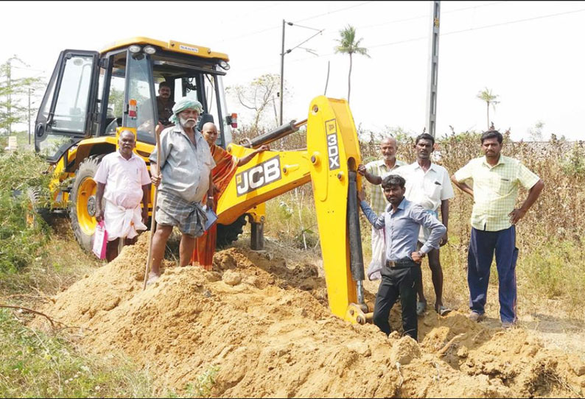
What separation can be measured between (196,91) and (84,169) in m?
1.90

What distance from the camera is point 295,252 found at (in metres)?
8.73

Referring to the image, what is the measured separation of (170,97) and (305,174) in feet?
11.2

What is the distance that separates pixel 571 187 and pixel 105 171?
6.10 metres

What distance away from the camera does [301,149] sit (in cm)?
516

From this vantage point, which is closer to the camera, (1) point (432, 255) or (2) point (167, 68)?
(1) point (432, 255)

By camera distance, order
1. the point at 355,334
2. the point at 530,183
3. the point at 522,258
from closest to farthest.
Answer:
the point at 355,334
the point at 530,183
the point at 522,258

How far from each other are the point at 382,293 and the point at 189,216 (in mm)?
1888

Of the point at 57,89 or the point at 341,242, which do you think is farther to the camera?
the point at 57,89

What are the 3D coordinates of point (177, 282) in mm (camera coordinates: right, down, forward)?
(-913, 660, 4527)

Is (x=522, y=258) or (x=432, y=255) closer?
(x=432, y=255)

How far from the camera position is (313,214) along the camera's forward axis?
1051 centimetres

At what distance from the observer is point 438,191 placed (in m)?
5.29

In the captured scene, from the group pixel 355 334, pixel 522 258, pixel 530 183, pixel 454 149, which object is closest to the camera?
pixel 355 334

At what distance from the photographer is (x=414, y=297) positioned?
14.6 feet

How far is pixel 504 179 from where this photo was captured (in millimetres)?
5363

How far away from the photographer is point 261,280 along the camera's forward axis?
19.1ft

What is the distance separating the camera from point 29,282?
6246mm

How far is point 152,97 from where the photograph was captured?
23.2 feet

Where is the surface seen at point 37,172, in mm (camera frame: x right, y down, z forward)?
(-3148, -333, 7027)

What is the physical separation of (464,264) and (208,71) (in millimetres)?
4323

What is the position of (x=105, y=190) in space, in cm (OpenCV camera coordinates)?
(-216, -11, 658)

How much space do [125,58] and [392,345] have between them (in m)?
5.64
